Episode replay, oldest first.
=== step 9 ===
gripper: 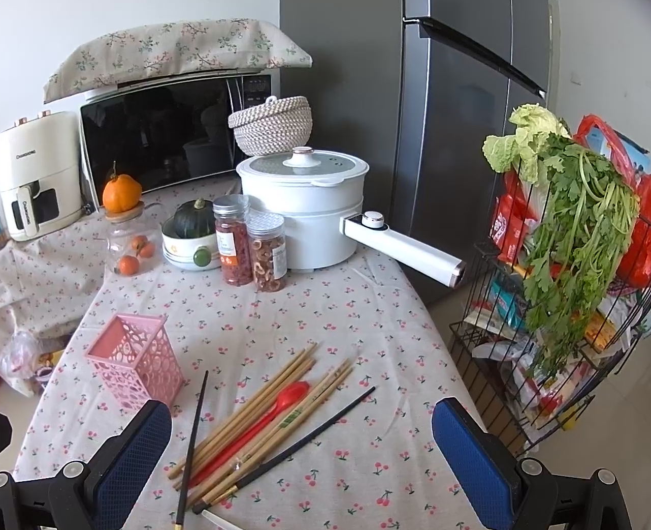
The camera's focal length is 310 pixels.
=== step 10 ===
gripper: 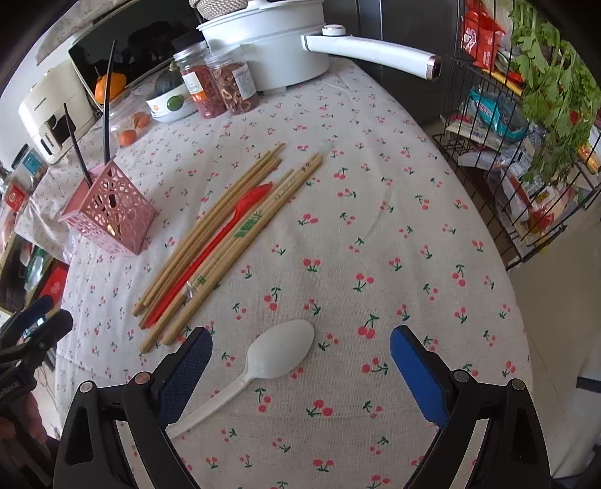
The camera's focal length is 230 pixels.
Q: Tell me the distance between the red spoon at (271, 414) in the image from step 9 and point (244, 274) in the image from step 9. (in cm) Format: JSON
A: {"answer_cm": 26.8}
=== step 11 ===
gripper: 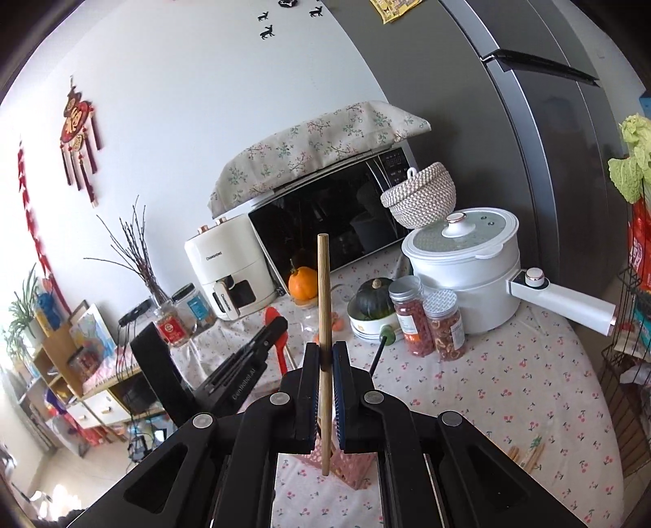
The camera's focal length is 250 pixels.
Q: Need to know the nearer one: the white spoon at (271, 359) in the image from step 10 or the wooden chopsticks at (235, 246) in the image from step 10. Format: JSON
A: {"answer": "white spoon"}
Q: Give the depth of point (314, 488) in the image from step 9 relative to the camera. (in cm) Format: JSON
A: {"answer_cm": 24.3}
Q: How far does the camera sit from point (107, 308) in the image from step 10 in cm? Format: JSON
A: {"answer_cm": 20.2}
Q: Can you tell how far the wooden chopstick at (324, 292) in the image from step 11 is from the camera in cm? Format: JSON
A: {"answer_cm": 14.9}
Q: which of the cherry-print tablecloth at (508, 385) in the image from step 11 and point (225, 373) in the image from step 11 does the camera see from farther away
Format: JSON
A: {"answer": "cherry-print tablecloth at (508, 385) in the image from step 11"}
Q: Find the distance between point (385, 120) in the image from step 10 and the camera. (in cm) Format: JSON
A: {"answer_cm": 25.4}
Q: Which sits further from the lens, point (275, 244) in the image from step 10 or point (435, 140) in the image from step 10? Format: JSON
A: {"answer": "point (435, 140) in the image from step 10"}
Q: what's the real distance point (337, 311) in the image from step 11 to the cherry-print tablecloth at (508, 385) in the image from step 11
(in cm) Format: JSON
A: {"answer_cm": 40.8}
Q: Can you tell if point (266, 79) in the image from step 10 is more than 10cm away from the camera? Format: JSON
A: {"answer": true}
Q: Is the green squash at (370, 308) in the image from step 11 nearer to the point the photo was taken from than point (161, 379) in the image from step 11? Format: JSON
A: {"answer": false}
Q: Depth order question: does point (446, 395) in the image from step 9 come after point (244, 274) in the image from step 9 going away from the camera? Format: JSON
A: {"answer": false}
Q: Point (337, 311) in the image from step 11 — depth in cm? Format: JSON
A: {"answer_cm": 59.6}
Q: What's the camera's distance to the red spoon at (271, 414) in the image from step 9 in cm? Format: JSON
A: {"answer_cm": 31.3}
